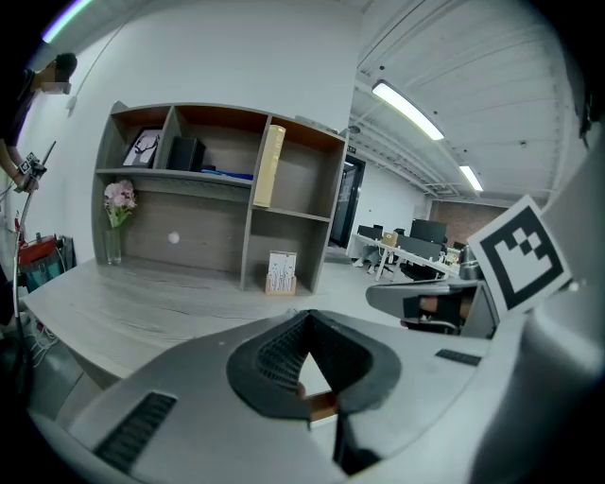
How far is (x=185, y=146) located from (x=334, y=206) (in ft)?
1.701

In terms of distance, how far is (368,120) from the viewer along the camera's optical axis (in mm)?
1909

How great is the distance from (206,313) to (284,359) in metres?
0.343

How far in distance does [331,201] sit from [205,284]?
1.655ft

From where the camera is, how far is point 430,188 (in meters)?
3.485

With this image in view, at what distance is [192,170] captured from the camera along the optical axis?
1.165 feet

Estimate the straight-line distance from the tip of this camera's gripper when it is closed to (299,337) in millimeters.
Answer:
29

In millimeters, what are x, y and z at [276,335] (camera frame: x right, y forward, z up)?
(-15, 68, -51)

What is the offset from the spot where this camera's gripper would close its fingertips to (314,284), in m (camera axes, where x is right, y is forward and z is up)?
(0.027, 0.401, -0.106)

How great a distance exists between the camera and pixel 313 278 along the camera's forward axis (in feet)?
1.722

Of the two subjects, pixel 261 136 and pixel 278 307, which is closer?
pixel 278 307

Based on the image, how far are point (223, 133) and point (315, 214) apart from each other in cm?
46.6

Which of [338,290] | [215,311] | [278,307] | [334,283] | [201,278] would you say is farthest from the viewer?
[334,283]

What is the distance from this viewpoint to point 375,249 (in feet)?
10.103

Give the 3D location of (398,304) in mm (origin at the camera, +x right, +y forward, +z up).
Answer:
(90, 116, -62)

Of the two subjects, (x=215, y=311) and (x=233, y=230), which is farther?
(x=233, y=230)

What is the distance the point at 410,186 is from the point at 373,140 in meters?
2.211

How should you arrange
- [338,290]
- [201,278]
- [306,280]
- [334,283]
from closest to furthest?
[201,278]
[306,280]
[338,290]
[334,283]

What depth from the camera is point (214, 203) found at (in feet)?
1.507

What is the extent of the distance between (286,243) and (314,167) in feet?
1.058

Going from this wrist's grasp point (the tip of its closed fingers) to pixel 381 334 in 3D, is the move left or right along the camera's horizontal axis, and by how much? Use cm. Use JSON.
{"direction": "right", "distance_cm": 3.4}

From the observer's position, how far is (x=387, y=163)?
3088 mm

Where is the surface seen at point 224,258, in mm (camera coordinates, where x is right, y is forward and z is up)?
(-314, 514, -70)

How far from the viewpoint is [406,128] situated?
175.6 centimetres

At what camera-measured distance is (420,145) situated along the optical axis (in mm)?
2028

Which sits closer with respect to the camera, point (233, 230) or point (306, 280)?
point (233, 230)

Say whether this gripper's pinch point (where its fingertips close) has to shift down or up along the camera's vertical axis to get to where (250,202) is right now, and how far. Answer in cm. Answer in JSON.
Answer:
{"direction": "up", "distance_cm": 15.8}
